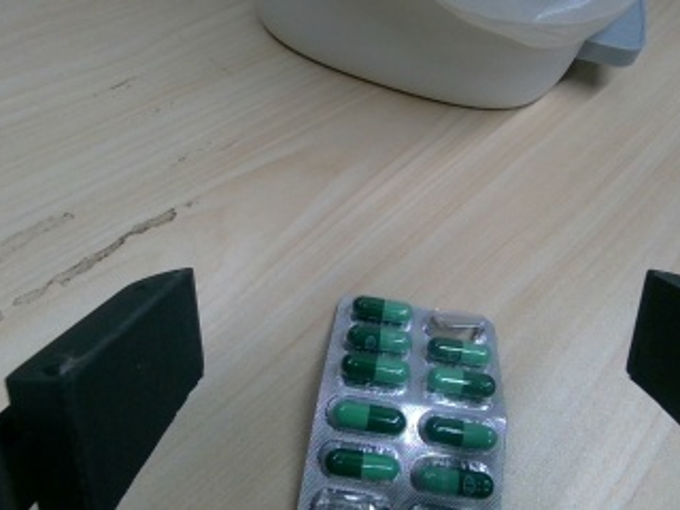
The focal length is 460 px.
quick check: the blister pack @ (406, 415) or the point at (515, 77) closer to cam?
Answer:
blister pack @ (406, 415)
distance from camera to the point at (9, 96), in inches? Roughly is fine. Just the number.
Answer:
9
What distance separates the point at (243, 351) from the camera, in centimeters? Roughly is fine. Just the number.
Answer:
16
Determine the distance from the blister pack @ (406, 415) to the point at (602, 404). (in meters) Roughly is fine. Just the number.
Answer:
0.07
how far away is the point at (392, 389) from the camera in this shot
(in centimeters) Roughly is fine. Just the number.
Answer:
14
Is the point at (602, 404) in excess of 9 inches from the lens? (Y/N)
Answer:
N
